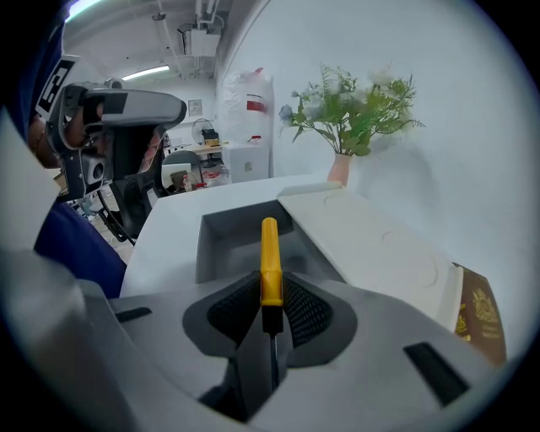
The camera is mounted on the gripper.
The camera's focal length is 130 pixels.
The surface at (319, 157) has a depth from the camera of 508mm.
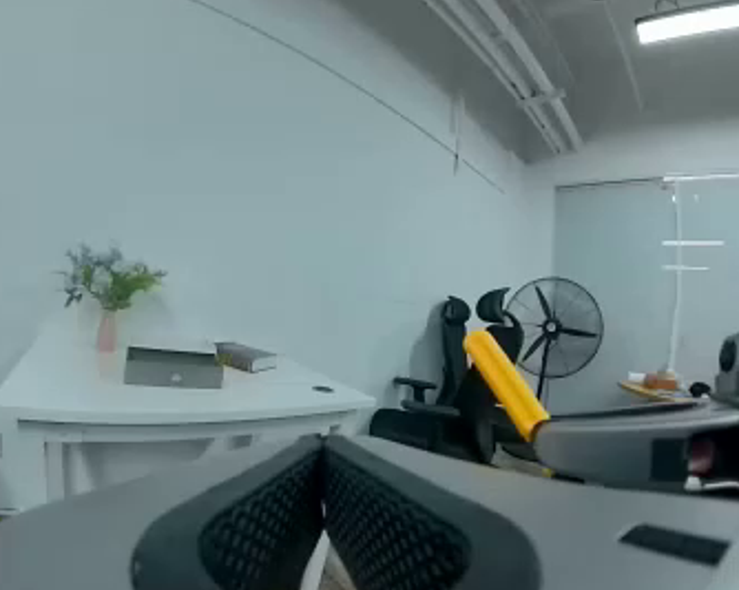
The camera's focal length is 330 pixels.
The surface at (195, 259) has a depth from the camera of 1151mm.
